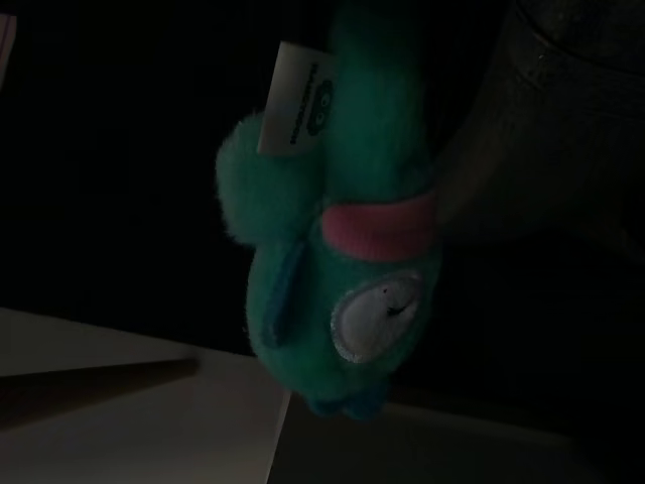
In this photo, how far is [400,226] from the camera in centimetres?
9.4

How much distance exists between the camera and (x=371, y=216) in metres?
0.091

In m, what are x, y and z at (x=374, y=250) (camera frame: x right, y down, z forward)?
(0.012, 0.001, 0.093)

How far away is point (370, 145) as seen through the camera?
84 millimetres

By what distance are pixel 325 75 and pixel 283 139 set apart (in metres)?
0.015

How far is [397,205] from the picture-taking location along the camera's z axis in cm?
9.2

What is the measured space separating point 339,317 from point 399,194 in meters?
0.033

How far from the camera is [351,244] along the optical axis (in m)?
0.092

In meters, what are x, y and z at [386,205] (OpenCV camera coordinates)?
(0.014, -0.010, 0.091)

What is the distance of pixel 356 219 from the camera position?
0.091 meters

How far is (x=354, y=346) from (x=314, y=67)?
2.62 inches

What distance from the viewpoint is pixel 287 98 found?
7.6cm

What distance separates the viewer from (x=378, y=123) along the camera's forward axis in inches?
3.22

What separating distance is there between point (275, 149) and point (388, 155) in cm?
2.4

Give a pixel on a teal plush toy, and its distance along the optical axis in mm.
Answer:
(347,252), 93 mm
